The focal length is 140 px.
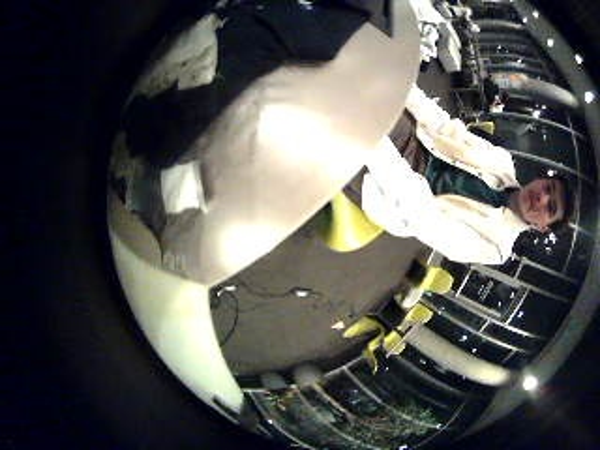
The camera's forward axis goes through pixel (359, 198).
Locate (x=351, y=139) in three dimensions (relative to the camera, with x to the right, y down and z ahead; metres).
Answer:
(-0.010, -0.064, 0.148)

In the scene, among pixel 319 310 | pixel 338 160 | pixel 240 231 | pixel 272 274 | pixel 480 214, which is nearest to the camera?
pixel 240 231

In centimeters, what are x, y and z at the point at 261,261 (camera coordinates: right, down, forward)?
(-64.8, 41.6, 75.6)

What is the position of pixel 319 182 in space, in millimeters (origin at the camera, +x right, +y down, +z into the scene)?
(-40, -15, 137)

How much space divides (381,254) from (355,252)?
1.464 ft

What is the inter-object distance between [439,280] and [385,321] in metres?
1.22

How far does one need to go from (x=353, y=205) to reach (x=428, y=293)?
12.140 ft

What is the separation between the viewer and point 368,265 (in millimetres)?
1480

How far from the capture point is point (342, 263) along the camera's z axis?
1.21 m

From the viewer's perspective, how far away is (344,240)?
0.61 m

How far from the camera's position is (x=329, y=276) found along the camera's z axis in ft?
3.79

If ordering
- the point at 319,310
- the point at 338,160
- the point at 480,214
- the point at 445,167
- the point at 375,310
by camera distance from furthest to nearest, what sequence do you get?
the point at 375,310 > the point at 319,310 > the point at 445,167 > the point at 480,214 > the point at 338,160

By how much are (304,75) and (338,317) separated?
209.9 centimetres

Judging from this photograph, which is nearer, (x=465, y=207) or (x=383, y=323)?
(x=465, y=207)

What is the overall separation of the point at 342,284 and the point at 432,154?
138.8cm

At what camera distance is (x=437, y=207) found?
36.0 cm

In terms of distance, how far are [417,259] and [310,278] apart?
2.01m

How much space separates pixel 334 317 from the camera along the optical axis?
4.512 ft

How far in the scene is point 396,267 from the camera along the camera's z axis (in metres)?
1.95

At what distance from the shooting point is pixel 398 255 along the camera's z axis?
73.85 inches

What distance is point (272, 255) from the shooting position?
80.0cm

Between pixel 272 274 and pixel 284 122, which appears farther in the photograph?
pixel 272 274

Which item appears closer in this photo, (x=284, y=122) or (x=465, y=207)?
(x=284, y=122)
